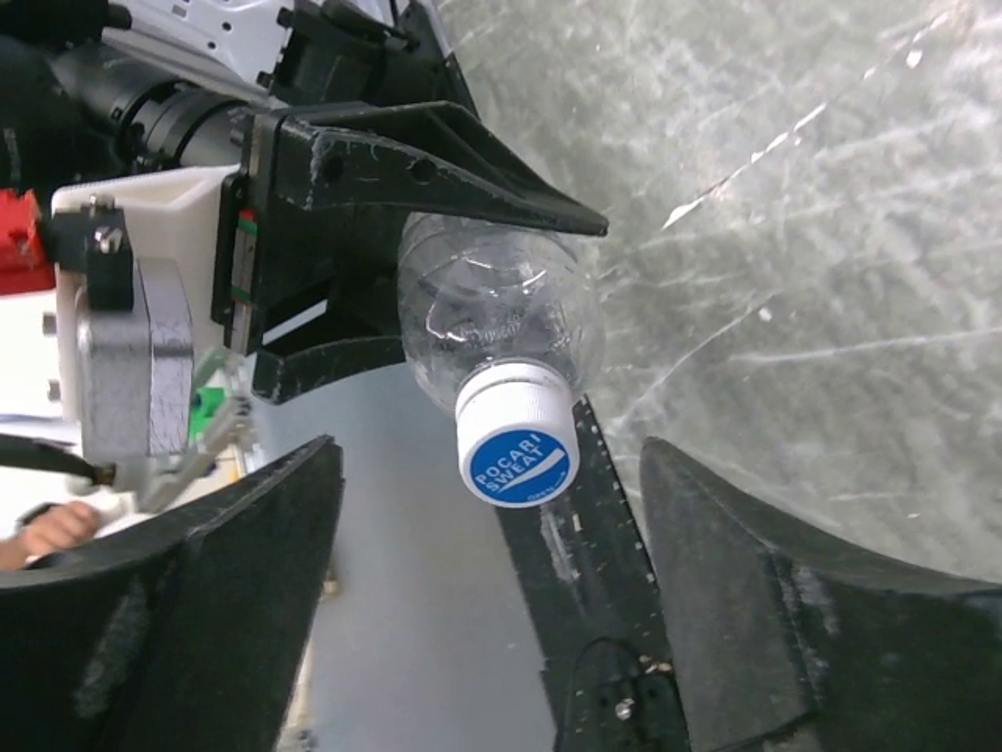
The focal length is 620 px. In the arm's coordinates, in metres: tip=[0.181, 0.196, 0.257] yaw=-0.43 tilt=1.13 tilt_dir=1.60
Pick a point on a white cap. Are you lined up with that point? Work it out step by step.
White cap: pixel (520, 458)
Spot straight below the gripper: (490, 449)
Offset right in the picture: about 0.008 m
Offset up in the picture: about -0.002 m
Picture right, in the arm's axes = (cos(yaw), sin(yaw)) = (cos(-0.43), sin(-0.43)) = (0.909, -0.417)
Picture up, in the arm's axes = (-sin(yaw), cos(yaw)) = (0.417, 0.909)
Move = offset right * picture right + offset up * picture up = 0.008 * (0.909, -0.417) + (-0.002) * (0.417, 0.909) = (0.006, -0.005) m
New position = tip + move = (0.181, 0.196) + (0.006, -0.005) = (0.187, 0.191) m
Distance to move = sqrt(0.006^2 + (-0.005)^2) = 0.008 m
Lined up (within 0.02 m)? 0.008 < 0.02, so yes
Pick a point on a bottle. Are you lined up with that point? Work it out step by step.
Bottle: pixel (498, 301)
Spot straight below the gripper: (490, 449)
Offset right in the picture: about -0.020 m
Offset up in the picture: about 0.041 m
Picture right, in the arm's axes = (cos(yaw), sin(yaw)) = (cos(-0.43), sin(-0.43)) = (0.909, -0.417)
Picture up, in the arm's axes = (-sin(yaw), cos(yaw)) = (0.417, 0.909)
Move = offset right * picture right + offset up * picture up = -0.020 * (0.909, -0.417) + 0.041 * (0.417, 0.909) = (-0.001, 0.046) m
New position = tip + move = (0.181, 0.196) + (-0.001, 0.046) = (0.180, 0.242) m
Distance to move = sqrt((-0.001)^2 + 0.046^2) = 0.046 m
Lined up (within 0.02 m)? 0.046 >= 0.02, so no
